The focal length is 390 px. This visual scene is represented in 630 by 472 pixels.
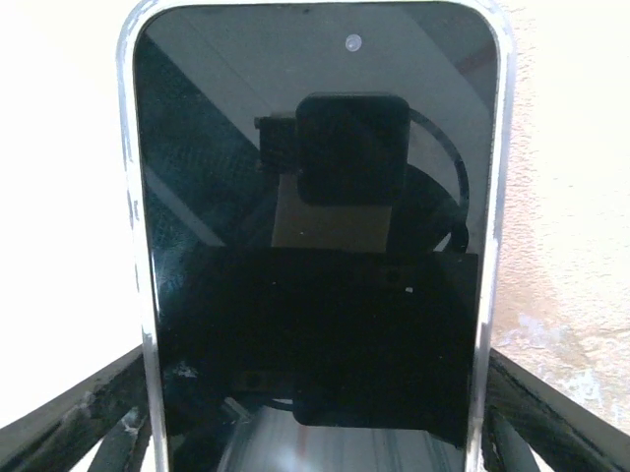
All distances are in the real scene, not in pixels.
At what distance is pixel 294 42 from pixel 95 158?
52 mm

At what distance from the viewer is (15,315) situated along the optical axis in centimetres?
9.4

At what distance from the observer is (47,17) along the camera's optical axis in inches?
3.24

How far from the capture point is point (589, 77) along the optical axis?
0.08 m

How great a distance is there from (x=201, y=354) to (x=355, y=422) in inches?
1.42

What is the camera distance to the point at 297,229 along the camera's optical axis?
76 mm

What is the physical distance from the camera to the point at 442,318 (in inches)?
3.10

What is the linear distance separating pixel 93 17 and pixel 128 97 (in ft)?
0.08

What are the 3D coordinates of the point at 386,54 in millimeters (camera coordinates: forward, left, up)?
(70, -13, 33)

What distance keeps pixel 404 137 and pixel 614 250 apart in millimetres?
60

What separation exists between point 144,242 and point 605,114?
102 mm

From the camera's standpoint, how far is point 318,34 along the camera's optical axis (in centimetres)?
7.0

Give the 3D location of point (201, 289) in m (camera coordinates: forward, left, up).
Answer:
(0.079, 0.023, -0.011)

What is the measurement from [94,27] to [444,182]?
8.0 centimetres

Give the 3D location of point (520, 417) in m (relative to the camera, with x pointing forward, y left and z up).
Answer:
(0.071, -0.038, -0.034)

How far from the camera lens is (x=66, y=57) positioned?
0.08 metres

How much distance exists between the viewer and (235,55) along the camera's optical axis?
71mm

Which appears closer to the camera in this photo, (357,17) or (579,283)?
(357,17)

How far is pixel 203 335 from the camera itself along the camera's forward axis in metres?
0.08
